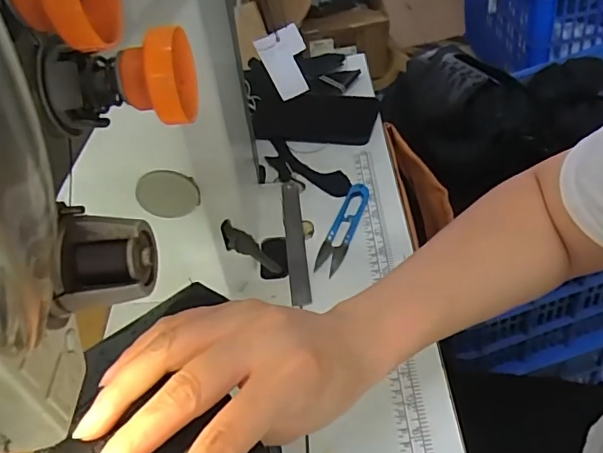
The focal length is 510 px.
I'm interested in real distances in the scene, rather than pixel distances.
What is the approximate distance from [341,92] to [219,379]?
0.522m

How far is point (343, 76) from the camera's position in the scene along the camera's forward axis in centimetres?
70.1

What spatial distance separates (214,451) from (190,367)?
0.115 feet

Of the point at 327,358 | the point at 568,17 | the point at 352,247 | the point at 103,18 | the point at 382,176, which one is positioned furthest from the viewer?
the point at 568,17

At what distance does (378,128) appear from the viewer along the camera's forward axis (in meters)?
0.611

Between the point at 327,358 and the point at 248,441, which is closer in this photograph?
the point at 248,441

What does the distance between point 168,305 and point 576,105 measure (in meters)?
0.645

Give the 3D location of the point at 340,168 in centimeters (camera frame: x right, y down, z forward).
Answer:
(4.6, -6.8, 59.3)

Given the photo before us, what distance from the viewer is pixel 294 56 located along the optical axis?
430 millimetres

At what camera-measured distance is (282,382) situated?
222 millimetres

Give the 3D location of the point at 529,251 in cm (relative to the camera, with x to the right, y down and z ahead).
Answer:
(16.2, 1.7, 36.0)

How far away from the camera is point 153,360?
0.763 ft

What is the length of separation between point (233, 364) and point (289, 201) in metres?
0.360

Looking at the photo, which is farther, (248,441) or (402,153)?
(402,153)

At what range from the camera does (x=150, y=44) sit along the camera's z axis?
11.6 cm

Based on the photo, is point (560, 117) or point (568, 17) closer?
point (560, 117)

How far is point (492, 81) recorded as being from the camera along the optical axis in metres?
0.618

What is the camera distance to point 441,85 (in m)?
0.669

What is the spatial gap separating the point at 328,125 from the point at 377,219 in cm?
22.0

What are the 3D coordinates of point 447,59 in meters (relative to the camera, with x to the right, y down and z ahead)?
(0.202, -0.231, 0.693)

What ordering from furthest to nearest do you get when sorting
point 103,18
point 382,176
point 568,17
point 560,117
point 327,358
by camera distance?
1. point 568,17
2. point 560,117
3. point 382,176
4. point 327,358
5. point 103,18

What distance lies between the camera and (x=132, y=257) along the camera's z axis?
4.71 inches

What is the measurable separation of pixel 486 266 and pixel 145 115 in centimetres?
24.7
